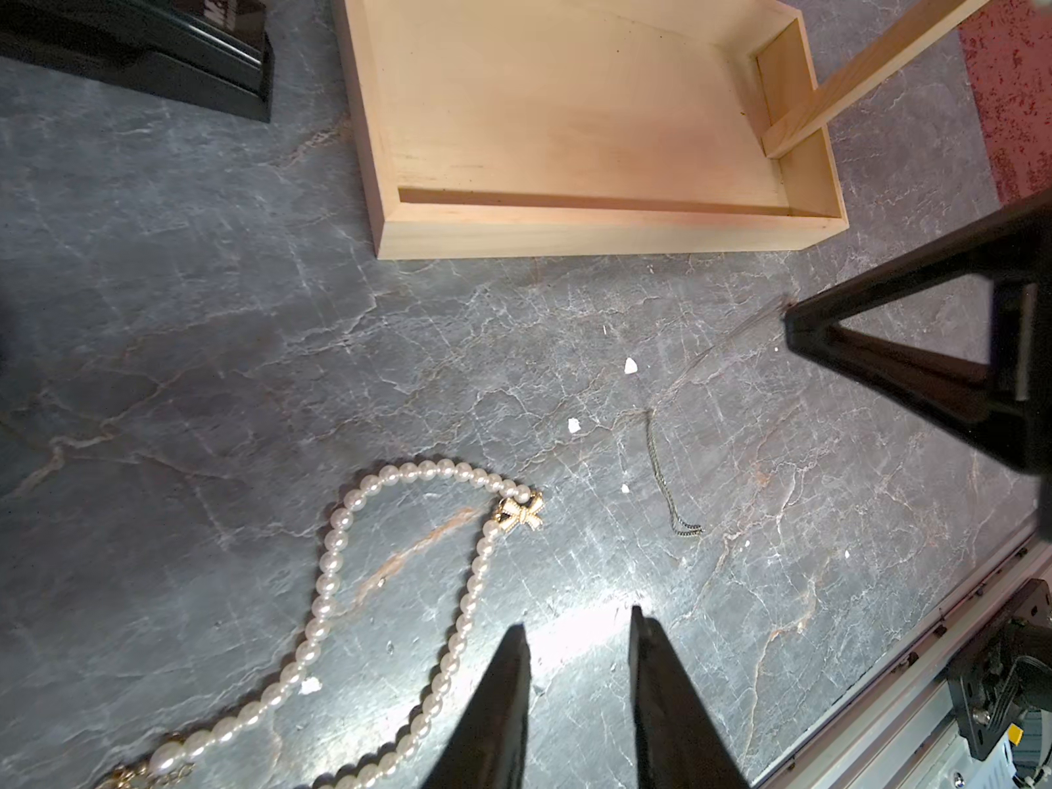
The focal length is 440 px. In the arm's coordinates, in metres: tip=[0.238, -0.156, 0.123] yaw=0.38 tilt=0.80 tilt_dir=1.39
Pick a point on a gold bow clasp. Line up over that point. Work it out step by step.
Gold bow clasp: pixel (511, 513)
Where the gripper would land: (458, 560)
Error right in the image ≈ 0.022 m
Error up in the image ≈ 0.018 m
Image right, in the arm's axes = (cos(yaw), sin(yaw)) = (cos(0.38), sin(0.38)) = (0.929, 0.371)
Image up, in the arm's axes = (-sin(yaw), cos(yaw)) = (-0.371, 0.929)
Move = error right × image right + error up × image up = 0.022 × (0.929, 0.371) + 0.018 × (-0.371, 0.929) = (0.014, 0.025) m
Target = tip + move = (0.238, -0.156) + (0.014, 0.025) = (0.252, -0.131) m
Length of the move = √(0.014² + 0.025²) = 0.029 m
Lined up to begin with (within 0.02 m)? 0.029 ≥ 0.02, so no
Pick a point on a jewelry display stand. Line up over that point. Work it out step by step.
Jewelry display stand: pixel (559, 127)
Where the gripper would land: (458, 560)
Error right in the image ≈ 0.043 m
Error up in the image ≈ 0.211 m
Image right, in the arm's axes = (cos(yaw), sin(yaw)) = (cos(0.38), sin(0.38)) = (0.929, 0.371)
Image up, in the arm's axes = (-sin(yaw), cos(yaw)) = (-0.371, 0.929)
Move = error right × image right + error up × image up = 0.043 × (0.929, 0.371) + 0.211 × (-0.371, 0.929) = (-0.038, 0.212) m
Target = tip + move = (0.238, -0.156) + (-0.038, 0.212) = (0.200, 0.056) m
Length of the move = √((-0.038)² + 0.212²) = 0.215 m
Lined up to begin with (within 0.02 m)? 0.215 ≥ 0.02, so no
